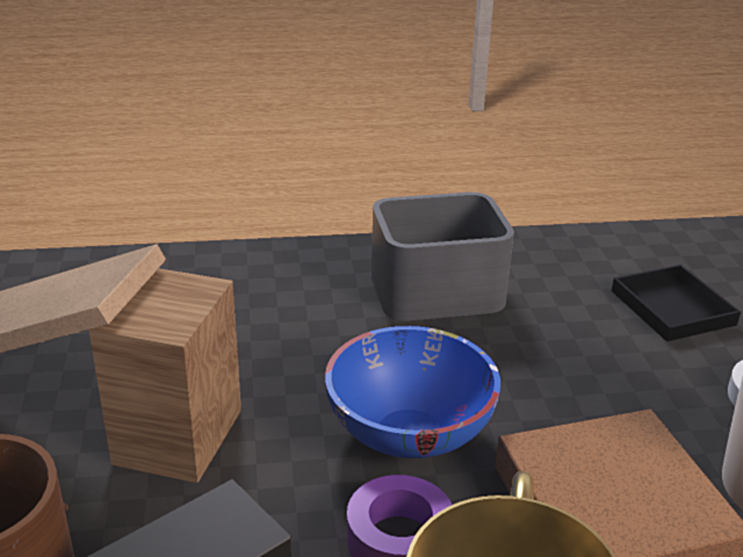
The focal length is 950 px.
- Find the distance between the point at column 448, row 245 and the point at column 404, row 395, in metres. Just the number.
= 0.111
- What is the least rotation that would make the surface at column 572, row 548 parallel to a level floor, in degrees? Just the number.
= 87
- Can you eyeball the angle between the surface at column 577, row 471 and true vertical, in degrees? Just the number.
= 90
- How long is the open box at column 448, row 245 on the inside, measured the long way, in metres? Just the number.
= 0.079
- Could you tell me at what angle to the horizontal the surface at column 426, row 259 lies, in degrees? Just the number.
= 90
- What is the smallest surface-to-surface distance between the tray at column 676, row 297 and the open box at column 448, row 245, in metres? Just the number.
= 0.080
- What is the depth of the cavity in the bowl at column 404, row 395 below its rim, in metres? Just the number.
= 0.039
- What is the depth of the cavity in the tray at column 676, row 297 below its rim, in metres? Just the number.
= 0.010
